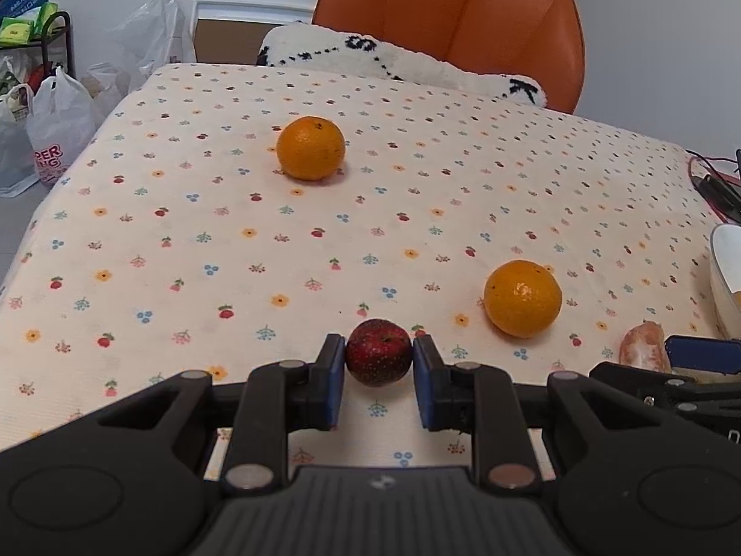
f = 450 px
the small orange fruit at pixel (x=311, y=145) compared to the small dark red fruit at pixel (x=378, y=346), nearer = small dark red fruit
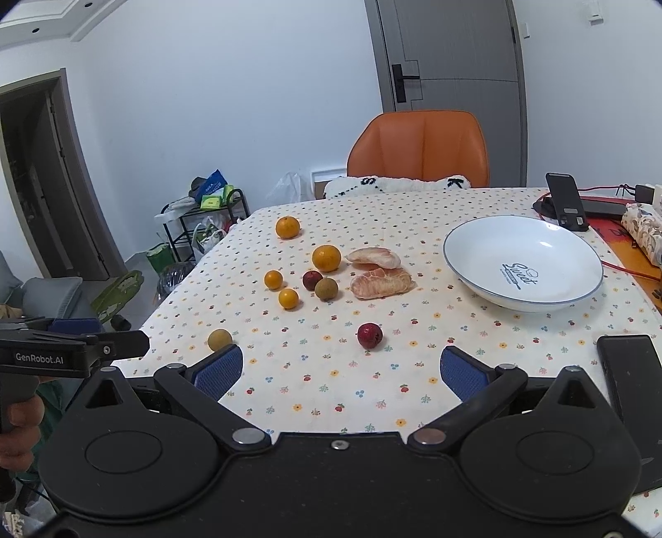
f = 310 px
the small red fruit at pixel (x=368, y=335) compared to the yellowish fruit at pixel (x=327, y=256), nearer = small red fruit
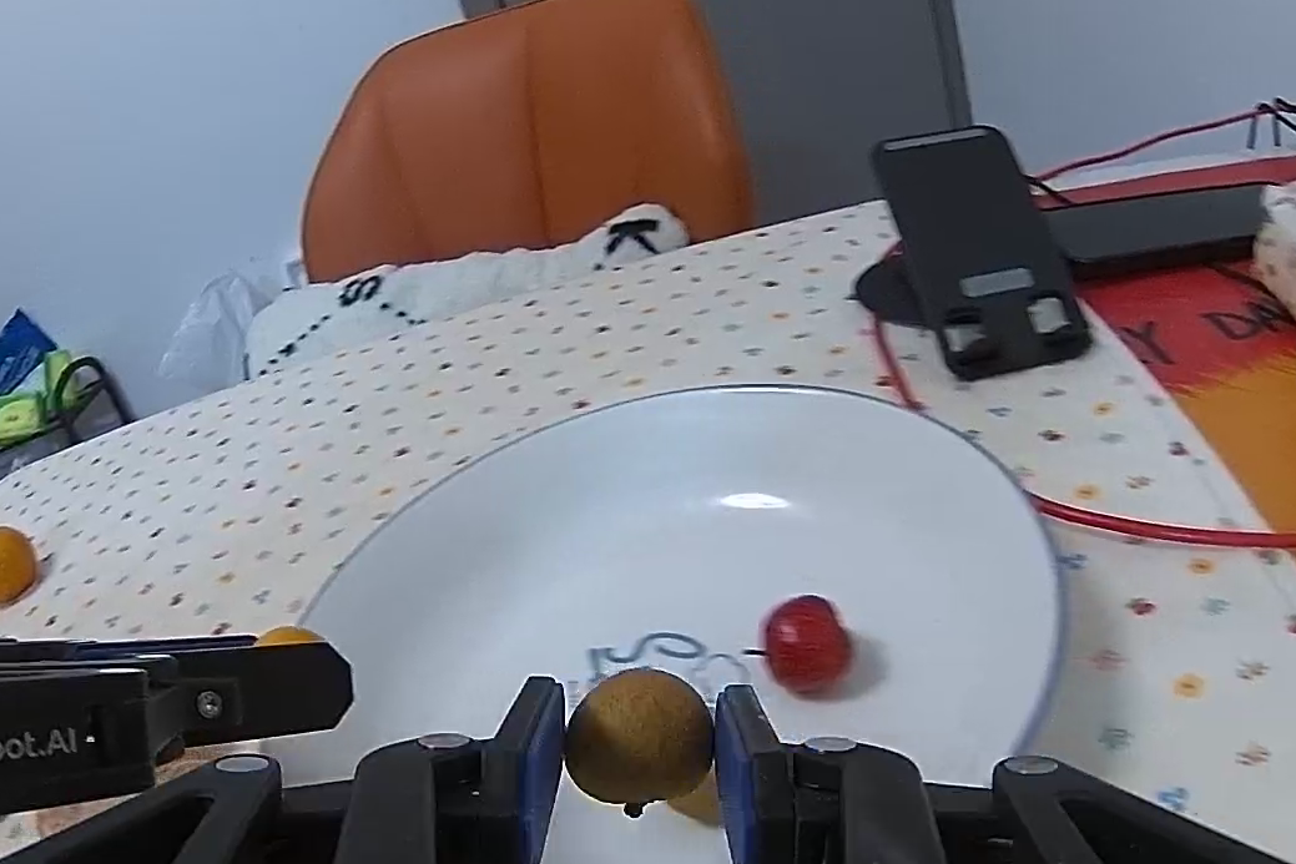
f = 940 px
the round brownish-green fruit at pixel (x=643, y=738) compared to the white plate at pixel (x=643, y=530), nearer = round brownish-green fruit
